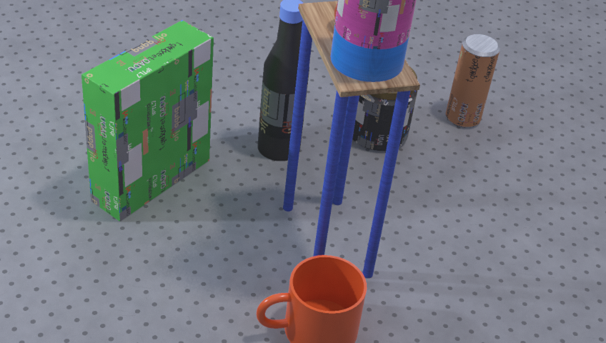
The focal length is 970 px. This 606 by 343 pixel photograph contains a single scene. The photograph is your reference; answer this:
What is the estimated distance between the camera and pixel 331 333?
3.481ft

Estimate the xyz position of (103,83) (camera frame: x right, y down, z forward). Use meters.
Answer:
(-0.226, -0.099, 1.097)

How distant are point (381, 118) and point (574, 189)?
287 millimetres

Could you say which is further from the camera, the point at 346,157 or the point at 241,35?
the point at 241,35

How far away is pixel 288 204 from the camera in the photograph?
49.25 inches

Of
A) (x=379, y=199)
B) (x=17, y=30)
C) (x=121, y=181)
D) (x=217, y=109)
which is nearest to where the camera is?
(x=379, y=199)

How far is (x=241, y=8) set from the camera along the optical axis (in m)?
1.611

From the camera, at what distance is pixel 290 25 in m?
1.205

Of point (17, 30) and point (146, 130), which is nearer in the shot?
point (146, 130)

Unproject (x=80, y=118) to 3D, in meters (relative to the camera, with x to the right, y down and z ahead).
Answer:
(-0.313, -0.075, 1.363)

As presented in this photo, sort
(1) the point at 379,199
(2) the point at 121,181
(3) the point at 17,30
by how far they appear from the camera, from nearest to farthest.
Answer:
(1) the point at 379,199 < (2) the point at 121,181 < (3) the point at 17,30

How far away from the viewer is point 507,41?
161.1 centimetres

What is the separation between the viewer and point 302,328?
3.501 feet

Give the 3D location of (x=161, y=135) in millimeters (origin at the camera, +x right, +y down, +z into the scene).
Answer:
(-175, -45, 1198)

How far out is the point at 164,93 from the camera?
1.161 meters

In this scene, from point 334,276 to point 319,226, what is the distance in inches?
2.51

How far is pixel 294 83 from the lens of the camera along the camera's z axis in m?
1.247

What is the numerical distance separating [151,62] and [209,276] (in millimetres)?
264

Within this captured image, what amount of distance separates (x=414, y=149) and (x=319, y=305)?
13.13 inches

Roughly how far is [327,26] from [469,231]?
372 mm

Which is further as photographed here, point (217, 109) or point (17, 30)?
point (17, 30)

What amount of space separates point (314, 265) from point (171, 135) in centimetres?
26.0

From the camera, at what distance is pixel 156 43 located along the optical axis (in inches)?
45.92
